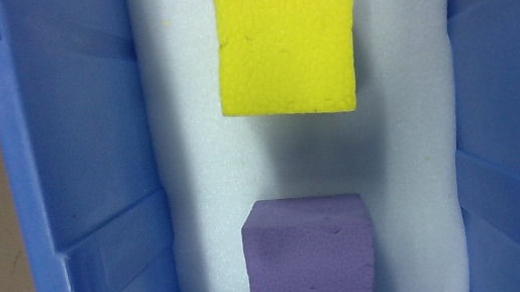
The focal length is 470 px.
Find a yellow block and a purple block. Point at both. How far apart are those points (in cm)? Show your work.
Yellow block: pixel (285, 40), depth ≈ 19.6 cm
Purple block: pixel (312, 270), depth ≈ 21.5 cm
Gap across the image ≈ 10.0 cm
Depth gap = 21.5 − 19.6 = 1.9 cm
Distance = √(gap across the image² + depth gap²) = √(10.0² + 1.9²) = 10.2 cm
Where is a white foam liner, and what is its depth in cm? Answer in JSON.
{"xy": [419, 246], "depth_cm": 27.5}
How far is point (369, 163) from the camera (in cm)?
26.8
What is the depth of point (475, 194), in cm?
24.2
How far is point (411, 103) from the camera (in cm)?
26.0
